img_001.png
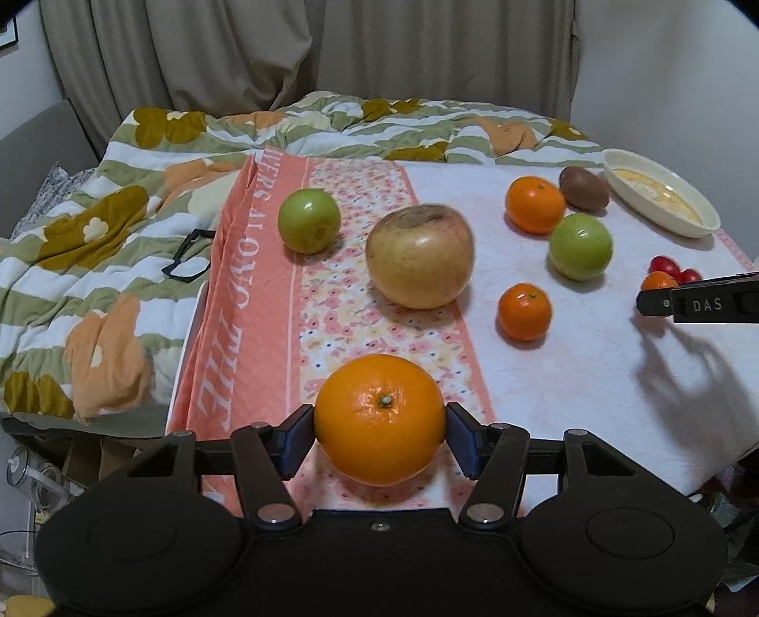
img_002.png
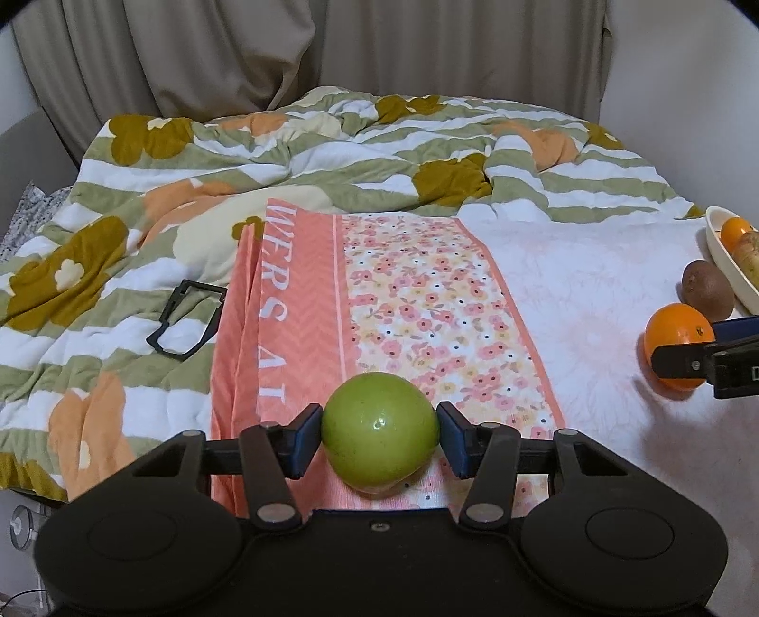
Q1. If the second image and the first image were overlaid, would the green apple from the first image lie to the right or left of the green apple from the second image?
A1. Right

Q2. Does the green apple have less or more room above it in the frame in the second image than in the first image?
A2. More

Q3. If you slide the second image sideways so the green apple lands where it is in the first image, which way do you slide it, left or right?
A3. Right

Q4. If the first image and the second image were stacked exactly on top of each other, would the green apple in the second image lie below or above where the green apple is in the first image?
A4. Below

